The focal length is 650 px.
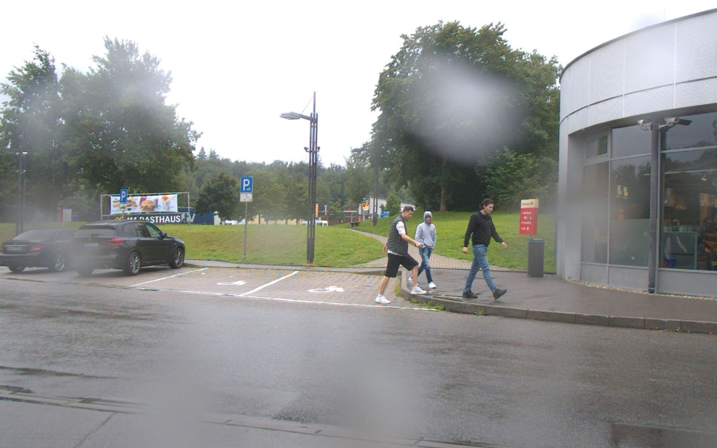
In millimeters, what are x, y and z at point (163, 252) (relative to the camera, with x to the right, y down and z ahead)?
(-6481, 905, 21632)

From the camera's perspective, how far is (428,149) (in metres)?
50.7

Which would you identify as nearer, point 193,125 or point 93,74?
point 93,74

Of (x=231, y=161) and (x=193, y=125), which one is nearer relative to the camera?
(x=231, y=161)

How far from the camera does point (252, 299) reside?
1348 centimetres

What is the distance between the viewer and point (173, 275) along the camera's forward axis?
66.5 ft

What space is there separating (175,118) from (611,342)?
170 ft

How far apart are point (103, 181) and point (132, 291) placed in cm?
4867

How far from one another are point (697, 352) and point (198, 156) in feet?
169

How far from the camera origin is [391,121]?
140ft

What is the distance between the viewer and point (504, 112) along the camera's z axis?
50.4 meters

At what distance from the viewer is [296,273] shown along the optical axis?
20185 mm

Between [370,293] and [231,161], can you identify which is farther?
[231,161]

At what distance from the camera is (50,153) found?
51.3 meters

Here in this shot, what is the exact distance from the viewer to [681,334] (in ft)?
30.8

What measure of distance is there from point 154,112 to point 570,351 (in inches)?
1903

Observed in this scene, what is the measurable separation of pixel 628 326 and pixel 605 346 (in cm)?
178

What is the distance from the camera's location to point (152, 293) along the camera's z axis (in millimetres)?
14959

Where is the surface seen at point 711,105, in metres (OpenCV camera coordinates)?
(7.10, -2.28, 12.95)

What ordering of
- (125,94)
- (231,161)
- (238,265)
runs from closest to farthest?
(238,265) → (231,161) → (125,94)

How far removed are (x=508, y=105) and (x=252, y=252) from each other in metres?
20.8

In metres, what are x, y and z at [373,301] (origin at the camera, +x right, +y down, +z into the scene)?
(0.31, 1.52, 13.31)

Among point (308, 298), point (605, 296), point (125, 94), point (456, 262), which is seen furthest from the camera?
point (125, 94)
